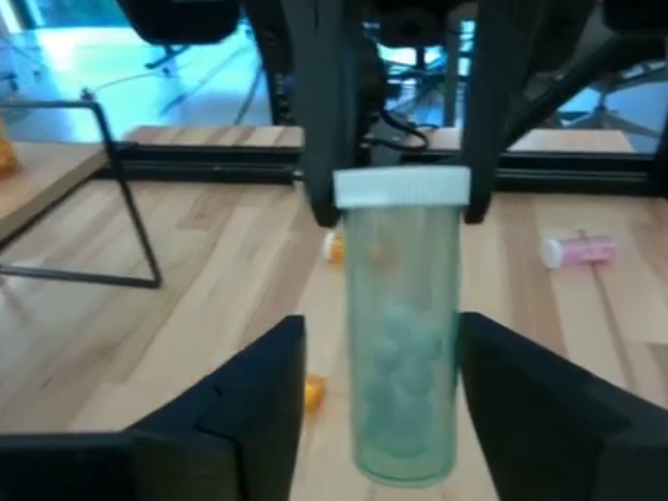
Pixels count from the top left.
Say which is more distant from the camera: the surface at x=241, y=150 or the surface at x=292, y=273.

The surface at x=241, y=150

Can you tell how far the surface at x=263, y=227 is from the camera? (in centimetres) No need to be exact.

56cm

How much deeper does the surface at x=101, y=324 sit in the image than the surface at x=341, y=100? (in centimetres) No need to be exact.

34cm

I'd like the distance from the camera to the surface at x=533, y=252. (in centimetres) No need to be exact.

49cm

Tell me the distance from the viewpoint to the surface at x=471, y=148. (in centimetres) No need to be exact.

10cm

How far is the surface at x=341, y=100 located from the surface at x=292, y=273? (in centimetres) No need to be exact.

39cm

